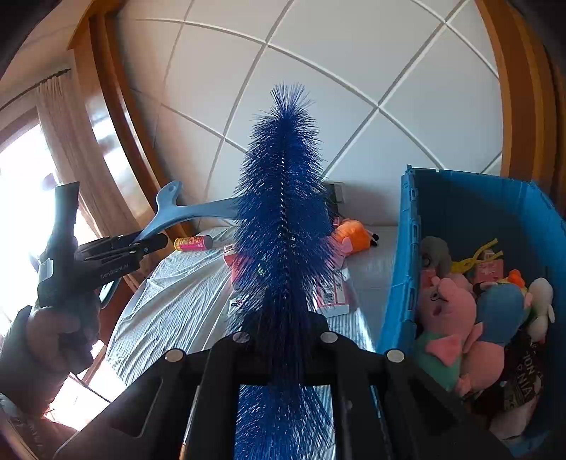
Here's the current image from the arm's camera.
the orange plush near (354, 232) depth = 67.4 cm
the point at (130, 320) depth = 70.7 cm
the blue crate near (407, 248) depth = 26.3 cm
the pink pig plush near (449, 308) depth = 23.5 cm
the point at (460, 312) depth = 22.0 cm
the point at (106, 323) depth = 131.3 cm
